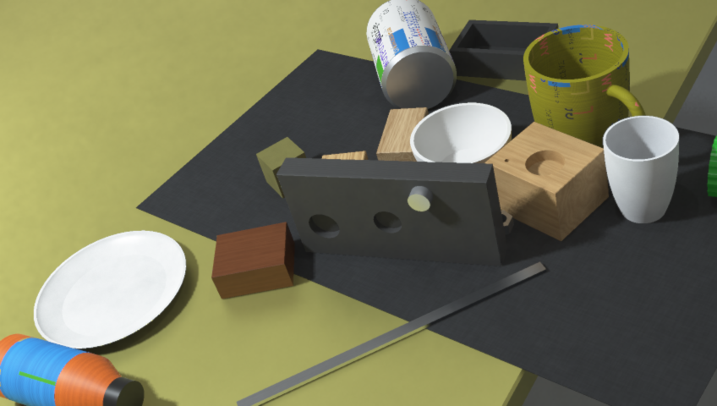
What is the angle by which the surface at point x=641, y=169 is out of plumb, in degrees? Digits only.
1
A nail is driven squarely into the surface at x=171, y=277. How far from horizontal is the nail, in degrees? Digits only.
68
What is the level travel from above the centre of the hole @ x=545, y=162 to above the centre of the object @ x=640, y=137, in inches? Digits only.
2.9
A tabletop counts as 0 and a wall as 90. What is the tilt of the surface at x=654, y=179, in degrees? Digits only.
87
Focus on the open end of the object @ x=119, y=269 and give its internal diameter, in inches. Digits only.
5.3
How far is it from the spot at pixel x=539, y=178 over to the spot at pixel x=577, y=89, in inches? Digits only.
3.3
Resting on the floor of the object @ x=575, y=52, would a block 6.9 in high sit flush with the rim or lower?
no
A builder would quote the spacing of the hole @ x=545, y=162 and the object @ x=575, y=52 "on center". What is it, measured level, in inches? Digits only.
3.9
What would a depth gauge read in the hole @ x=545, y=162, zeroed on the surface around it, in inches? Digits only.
0.4
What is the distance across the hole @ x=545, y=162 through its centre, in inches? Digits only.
1.2
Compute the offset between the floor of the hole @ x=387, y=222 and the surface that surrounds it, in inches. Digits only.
0.2
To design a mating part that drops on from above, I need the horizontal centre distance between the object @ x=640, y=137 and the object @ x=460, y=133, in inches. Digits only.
6.3
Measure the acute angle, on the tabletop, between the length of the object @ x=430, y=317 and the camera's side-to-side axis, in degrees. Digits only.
21
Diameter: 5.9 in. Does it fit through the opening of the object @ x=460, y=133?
no
